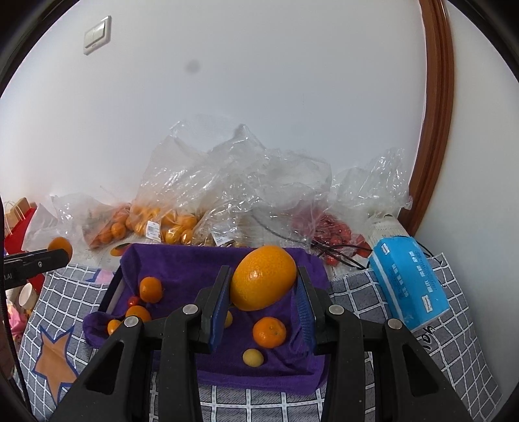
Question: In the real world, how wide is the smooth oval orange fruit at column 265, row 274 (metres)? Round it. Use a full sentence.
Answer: To fit around the smooth oval orange fruit at column 265, row 274, the fingers should spread 0.03m.

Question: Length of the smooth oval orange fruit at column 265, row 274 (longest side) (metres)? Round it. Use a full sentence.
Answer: The span of the smooth oval orange fruit at column 265, row 274 along its longest direction is 0.04m.

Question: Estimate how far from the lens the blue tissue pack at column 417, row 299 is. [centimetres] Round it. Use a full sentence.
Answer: The blue tissue pack at column 417, row 299 sits 20cm from the camera.

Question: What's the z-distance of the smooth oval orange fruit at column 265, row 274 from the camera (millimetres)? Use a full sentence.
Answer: The camera sees the smooth oval orange fruit at column 265, row 274 at a depth of 100mm.

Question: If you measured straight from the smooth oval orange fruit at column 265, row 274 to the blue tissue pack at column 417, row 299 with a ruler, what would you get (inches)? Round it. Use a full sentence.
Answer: The distance from the smooth oval orange fruit at column 265, row 274 to the blue tissue pack at column 417, row 299 is 9in.

